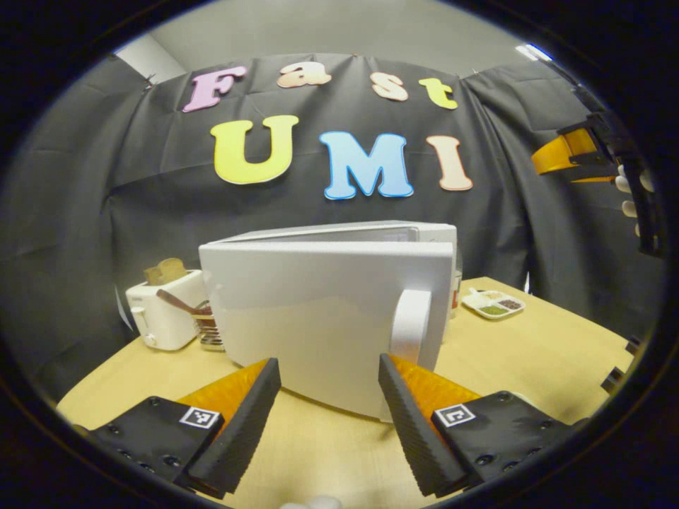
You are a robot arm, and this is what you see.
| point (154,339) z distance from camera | 14 inches |
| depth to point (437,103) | 35 inches |
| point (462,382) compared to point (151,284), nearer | Point (462,382) |
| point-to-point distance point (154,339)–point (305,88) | 47 inches |
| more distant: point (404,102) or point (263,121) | Point (404,102) |
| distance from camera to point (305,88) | 30 inches |
